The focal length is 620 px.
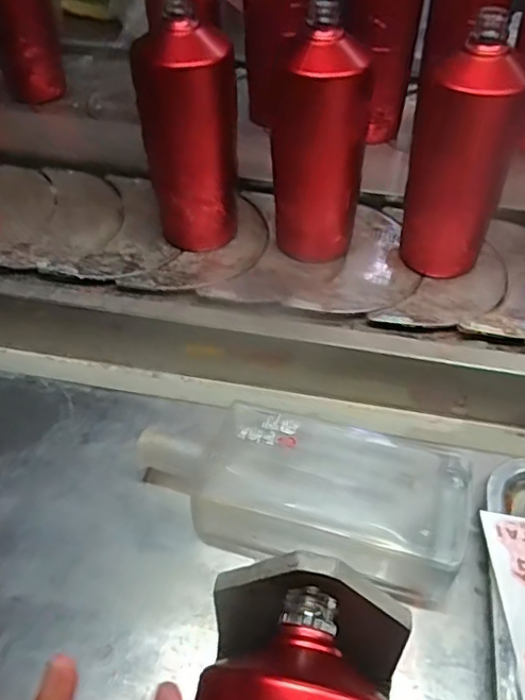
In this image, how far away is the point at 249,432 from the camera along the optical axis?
1.407 ft

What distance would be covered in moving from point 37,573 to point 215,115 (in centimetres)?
38.5

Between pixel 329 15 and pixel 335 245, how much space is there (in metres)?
0.191

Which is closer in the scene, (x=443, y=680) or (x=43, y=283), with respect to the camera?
(x=443, y=680)

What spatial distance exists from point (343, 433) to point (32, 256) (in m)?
0.361

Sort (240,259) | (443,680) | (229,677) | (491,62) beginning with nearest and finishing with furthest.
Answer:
(229,677)
(443,680)
(491,62)
(240,259)

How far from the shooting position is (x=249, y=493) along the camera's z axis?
0.405 m

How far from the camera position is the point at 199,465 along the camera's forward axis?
42.1 cm

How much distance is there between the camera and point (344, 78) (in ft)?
1.586

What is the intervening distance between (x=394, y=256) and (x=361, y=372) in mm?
143

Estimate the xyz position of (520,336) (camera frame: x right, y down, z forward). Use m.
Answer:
(0.217, -0.012, 0.519)

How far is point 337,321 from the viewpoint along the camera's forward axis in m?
0.540

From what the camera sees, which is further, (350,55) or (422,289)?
(422,289)

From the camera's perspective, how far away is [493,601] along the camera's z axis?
0.375m

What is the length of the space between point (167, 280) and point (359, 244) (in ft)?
0.636

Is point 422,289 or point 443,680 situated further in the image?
point 422,289

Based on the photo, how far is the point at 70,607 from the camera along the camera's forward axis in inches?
15.21

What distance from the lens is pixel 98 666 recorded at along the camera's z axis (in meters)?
0.362

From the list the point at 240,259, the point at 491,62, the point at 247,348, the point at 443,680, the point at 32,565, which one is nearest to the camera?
the point at 443,680

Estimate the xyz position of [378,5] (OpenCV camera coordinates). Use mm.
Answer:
(122, -362, 657)

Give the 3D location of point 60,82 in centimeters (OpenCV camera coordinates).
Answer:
(-29.1, -38.5, 90.0)

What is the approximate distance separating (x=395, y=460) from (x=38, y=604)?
24.9cm

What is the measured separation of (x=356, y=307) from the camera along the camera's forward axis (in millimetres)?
550
